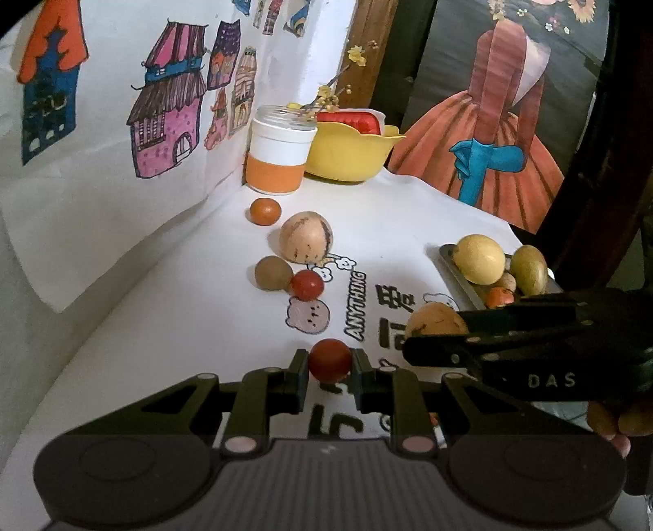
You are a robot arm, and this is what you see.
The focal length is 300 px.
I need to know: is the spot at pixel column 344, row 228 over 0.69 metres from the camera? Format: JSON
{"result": false}
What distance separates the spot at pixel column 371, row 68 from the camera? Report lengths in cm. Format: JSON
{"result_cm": 48.9}
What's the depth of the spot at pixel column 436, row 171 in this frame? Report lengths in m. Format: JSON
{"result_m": 0.812}
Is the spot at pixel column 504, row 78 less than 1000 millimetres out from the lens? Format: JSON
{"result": true}
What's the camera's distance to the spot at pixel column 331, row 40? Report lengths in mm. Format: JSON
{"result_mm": 464}
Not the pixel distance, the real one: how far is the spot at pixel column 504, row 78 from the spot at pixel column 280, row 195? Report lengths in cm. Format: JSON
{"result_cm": 76.3}
